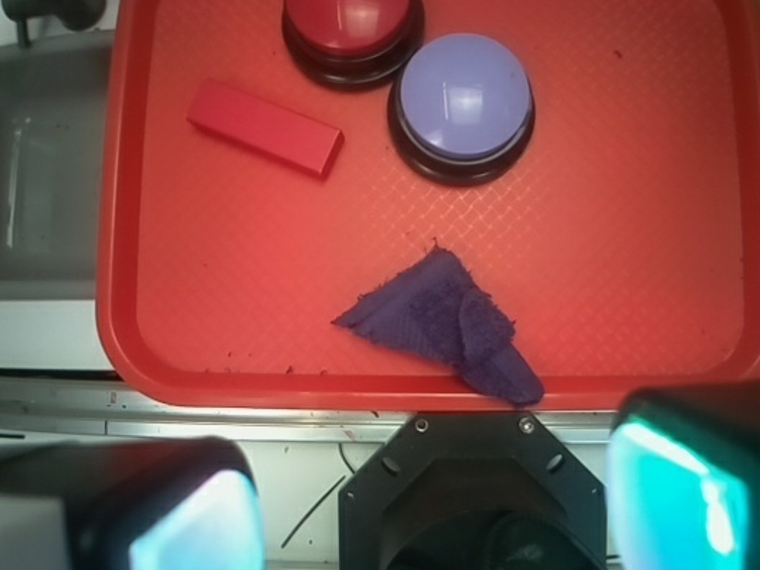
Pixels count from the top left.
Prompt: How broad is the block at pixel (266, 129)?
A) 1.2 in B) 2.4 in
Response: A)

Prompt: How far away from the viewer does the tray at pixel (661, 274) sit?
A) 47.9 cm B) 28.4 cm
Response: B)

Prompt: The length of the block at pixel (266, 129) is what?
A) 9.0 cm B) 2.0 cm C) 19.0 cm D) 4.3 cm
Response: A)

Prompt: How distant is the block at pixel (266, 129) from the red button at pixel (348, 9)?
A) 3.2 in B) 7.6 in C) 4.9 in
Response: A)

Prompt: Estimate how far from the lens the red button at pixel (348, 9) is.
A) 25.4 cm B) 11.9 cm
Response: A)

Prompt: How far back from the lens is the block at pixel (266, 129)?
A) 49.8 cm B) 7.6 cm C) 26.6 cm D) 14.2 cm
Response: C)

